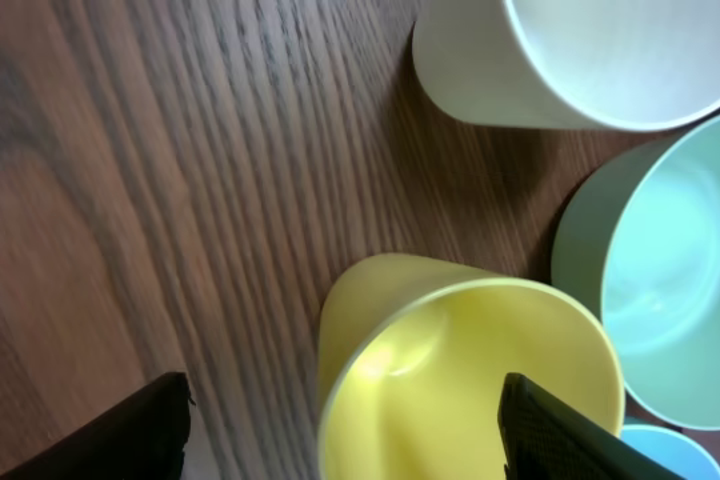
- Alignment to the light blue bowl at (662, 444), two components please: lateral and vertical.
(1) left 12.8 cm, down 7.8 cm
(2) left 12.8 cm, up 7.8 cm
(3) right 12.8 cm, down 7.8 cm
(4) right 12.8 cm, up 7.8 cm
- 3
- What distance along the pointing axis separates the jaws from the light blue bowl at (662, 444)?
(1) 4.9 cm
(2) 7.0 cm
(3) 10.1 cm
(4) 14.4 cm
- 1
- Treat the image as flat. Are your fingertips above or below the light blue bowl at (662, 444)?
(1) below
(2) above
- 2
